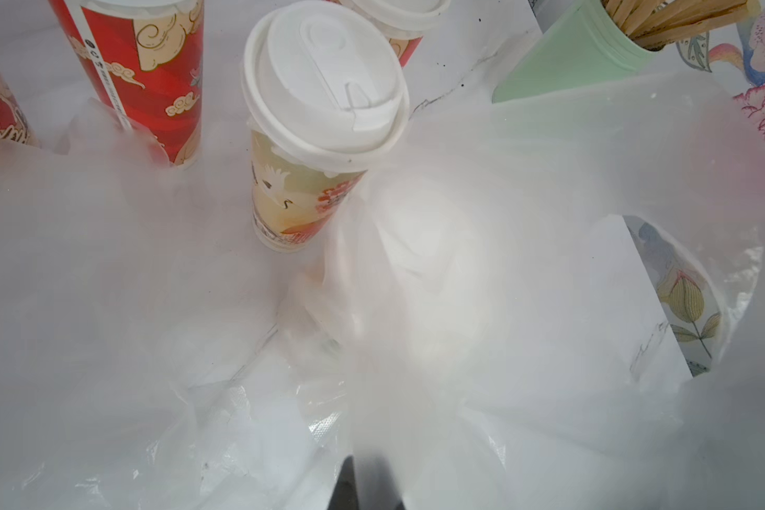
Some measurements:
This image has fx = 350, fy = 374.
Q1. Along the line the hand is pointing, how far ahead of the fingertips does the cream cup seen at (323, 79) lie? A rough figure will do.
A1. 127 millimetres

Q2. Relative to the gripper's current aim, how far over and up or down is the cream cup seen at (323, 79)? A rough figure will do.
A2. 21 millimetres left / 91 millimetres up

